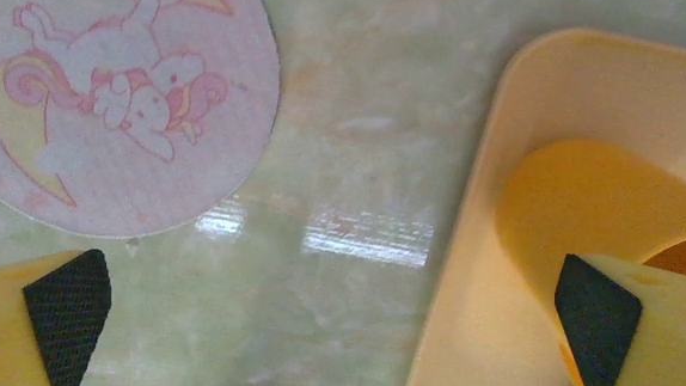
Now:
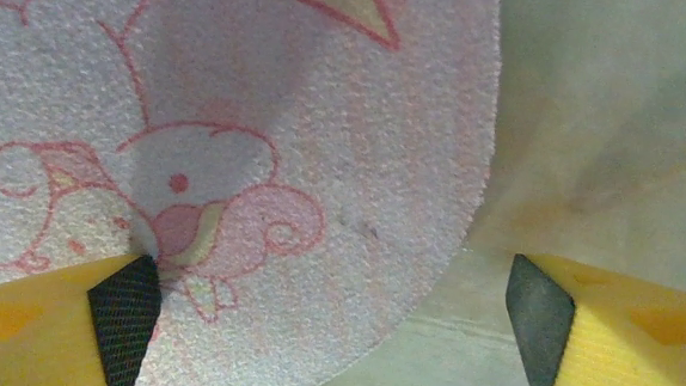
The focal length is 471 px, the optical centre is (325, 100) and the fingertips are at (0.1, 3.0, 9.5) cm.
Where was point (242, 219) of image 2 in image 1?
[198, 89]
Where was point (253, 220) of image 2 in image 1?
[202, 89]
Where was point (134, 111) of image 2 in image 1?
[156, 53]
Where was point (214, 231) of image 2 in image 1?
[189, 97]
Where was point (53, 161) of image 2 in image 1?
[131, 77]
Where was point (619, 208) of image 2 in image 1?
[337, 62]
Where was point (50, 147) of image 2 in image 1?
[130, 71]
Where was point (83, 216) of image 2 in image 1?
[141, 99]
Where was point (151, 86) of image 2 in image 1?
[161, 43]
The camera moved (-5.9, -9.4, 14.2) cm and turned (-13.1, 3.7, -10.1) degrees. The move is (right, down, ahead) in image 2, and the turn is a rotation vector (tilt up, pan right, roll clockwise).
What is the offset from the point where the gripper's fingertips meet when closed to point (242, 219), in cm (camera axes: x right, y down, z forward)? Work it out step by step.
Match in image 1: (198, 89)
Lens distortion: small
Without the rotation = (198, 89) rotated by (13.1, -3.7, 10.1) degrees = (173, -49)
Disparity in y = -49 - 219 = -268 px
Pixels from centre = -49 - 100 = -149 px
Depth = (focal length * move down - pixels from centre * move ahead) / disparity = (471 * (-9.4) - (-149) * 14.2) / (-268) = (-4427.4 - (-2115.8)) / (-268) = -2311.6 / (-268) = 8.6 cm
Right of the camera = (x - centre x) * depth / focal length = (242 - 325) * 8.6 / 471 = -1.5 cm
Down from the camera = (y - centre y) * depth / focal length = (219 - 100) * 8.6 / 471 = 2.2 cm
From the fingertips = (right, down, depth) - fingertips = (-1.5, 2.2, 8.6) - (0.1, 3.0, 9.5) = (-1.6, -0.8, -0.9) cm
Between the fingers? maybe
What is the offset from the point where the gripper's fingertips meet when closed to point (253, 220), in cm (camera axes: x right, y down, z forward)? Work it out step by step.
Match in image 1: (202, 89)
Lens distortion: small
Without the rotation = (202, 89) rotated by (13.1, -3.7, 10.1) degrees = (177, -48)
Disparity in y = -48 - 220 = -268 px
Pixels from centre = -48 - 100 = -148 px
Depth = (focal length * move down - pixels from centre * move ahead) / disparity = (471 * (-9.4) - (-148) * 14.2) / (-268) = (-4427.4 - (-2101.6)) / (-268) = -2325.8 / (-268) = 8.7 cm
Right of the camera = (x - centre x) * depth / focal length = (253 - 325) * 8.7 / 471 = -1.3 cm
Down from the camera = (y - centre y) * depth / focal length = (220 - 100) * 8.7 / 471 = 2.2 cm
From the fingertips = (right, down, depth) - fingertips = (-1.3, 2.2, 8.7) - (0.1, 3.0, 9.5) = (-1.4, -0.8, -0.8) cm
Between the fingers? maybe
